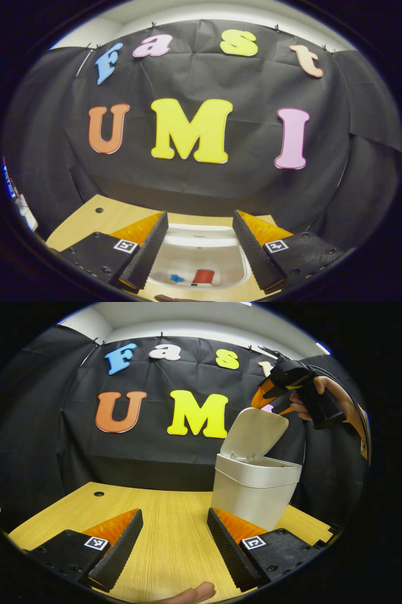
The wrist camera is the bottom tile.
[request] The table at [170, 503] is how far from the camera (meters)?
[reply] Approximately 0.524 meters
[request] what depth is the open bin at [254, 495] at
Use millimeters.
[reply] Approximately 237 millimeters
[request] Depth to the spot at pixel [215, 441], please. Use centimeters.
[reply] Approximately 76.4 centimeters
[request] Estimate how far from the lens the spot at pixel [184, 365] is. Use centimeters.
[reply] Approximately 70.5 centimeters
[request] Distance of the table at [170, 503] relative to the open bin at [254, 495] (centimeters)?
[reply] Approximately 39.8 centimeters
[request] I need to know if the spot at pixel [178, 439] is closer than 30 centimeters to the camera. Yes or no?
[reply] No
